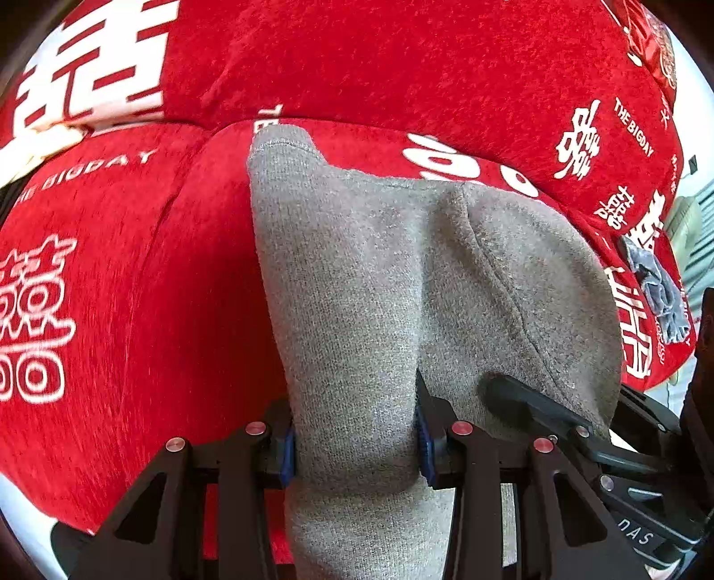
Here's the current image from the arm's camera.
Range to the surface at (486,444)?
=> 2.7 inches.
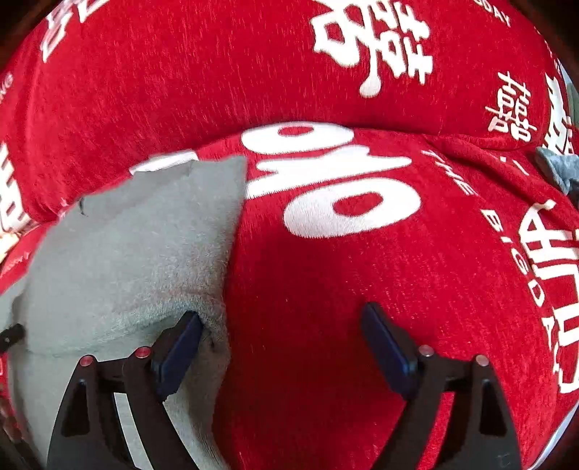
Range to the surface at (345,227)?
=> 6.2 inches.
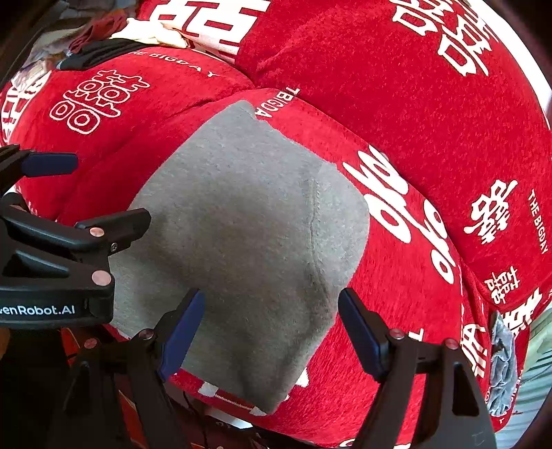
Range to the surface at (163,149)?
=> 9.4 inches.
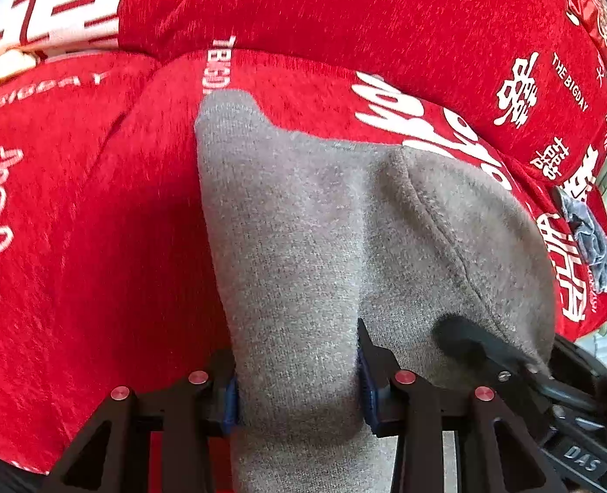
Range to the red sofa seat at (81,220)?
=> 6.3 inches.
